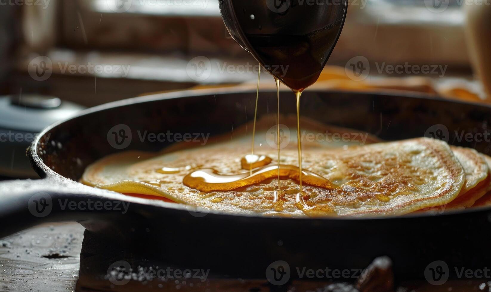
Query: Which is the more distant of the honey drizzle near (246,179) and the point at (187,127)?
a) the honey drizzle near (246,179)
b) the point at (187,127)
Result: b)
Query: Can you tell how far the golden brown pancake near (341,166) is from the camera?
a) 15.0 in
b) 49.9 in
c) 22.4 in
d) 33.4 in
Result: a)
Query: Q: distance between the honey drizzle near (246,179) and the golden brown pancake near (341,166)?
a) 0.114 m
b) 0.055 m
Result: b)
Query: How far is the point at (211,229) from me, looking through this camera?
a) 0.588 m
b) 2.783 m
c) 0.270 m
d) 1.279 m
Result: c)
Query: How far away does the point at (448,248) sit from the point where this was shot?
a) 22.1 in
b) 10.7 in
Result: b)
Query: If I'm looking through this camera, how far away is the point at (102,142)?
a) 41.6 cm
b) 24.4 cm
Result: a)
